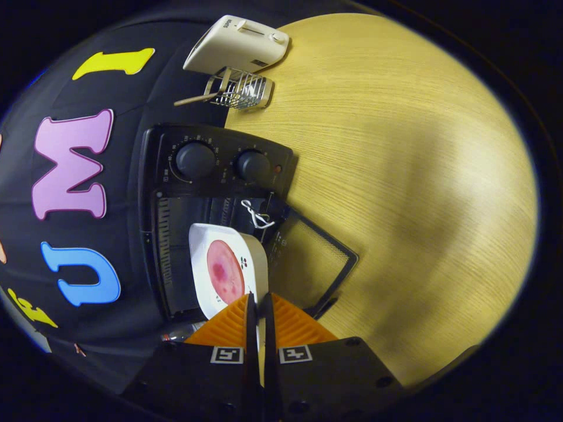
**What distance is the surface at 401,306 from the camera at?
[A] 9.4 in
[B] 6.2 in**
[B]

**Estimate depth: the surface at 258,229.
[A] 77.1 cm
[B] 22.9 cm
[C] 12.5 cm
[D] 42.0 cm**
[B]

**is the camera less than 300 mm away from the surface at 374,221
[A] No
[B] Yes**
[B]

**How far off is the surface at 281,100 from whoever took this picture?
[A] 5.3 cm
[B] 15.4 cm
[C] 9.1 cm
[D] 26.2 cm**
[D]

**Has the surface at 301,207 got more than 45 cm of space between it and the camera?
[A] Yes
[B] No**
[B]

